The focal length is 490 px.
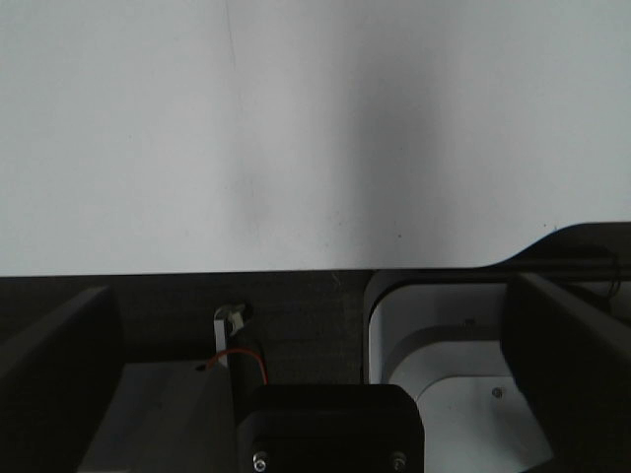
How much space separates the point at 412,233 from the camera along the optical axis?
25.1 cm

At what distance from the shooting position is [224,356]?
131.3 cm

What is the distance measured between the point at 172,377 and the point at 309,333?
0.368 metres

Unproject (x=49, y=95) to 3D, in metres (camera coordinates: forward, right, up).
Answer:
(0.246, -0.132, 0.060)

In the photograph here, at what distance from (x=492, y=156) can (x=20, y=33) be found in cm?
24.2

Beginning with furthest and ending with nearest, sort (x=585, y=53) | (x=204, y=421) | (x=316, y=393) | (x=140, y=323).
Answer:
(x=140, y=323)
(x=204, y=421)
(x=585, y=53)
(x=316, y=393)

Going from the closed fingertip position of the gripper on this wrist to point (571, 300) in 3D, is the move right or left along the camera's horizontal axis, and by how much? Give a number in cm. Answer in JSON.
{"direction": "right", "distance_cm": 5.5}

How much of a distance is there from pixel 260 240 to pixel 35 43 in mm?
148

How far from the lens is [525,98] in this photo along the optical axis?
241 mm

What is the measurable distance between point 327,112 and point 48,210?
0.500 feet

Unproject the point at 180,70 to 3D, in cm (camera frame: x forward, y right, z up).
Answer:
(24.3, -6.6, 7.2)

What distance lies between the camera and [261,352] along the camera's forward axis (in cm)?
132.2

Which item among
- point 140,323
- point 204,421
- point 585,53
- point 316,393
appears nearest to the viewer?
point 316,393

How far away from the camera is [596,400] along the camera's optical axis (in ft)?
0.293

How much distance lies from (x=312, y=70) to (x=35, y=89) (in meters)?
0.139

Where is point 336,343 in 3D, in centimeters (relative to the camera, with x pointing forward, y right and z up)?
(130.3, 6.2, -34.4)

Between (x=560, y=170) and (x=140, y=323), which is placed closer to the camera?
(x=560, y=170)

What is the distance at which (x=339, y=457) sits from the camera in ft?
0.550

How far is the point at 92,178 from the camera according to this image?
251mm

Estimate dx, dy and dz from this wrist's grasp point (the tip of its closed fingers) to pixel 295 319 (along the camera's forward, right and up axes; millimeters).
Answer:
(1176, -49, -248)

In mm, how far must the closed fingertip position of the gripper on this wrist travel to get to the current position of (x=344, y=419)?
59

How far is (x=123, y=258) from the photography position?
10.08 inches

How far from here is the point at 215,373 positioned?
1.280m

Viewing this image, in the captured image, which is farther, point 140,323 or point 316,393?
point 140,323

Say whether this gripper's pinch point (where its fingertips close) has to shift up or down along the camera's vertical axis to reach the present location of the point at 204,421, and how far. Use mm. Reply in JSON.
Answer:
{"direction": "down", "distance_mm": 449}

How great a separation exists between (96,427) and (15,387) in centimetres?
3.4

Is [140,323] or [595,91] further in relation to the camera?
[140,323]
